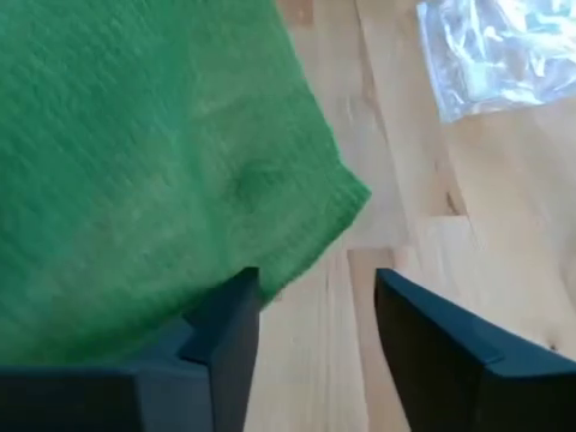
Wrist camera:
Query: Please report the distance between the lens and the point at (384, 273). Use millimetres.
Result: From the lens, the point at (384, 273) is about 103 millimetres away.
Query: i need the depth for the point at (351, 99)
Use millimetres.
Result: Measured from the camera, the point at (351, 99) is 330 millimetres away.
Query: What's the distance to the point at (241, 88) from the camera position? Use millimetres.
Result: In camera coordinates, the point at (241, 88) has a depth of 110 millimetres.
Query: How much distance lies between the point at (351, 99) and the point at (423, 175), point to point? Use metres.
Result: Measured point to point, the point at (351, 99) and the point at (423, 175) are 0.094 metres apart.
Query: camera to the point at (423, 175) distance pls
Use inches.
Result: The point at (423, 175) appears at a camera distance of 11.3 inches.
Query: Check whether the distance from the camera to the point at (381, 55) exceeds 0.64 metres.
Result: no
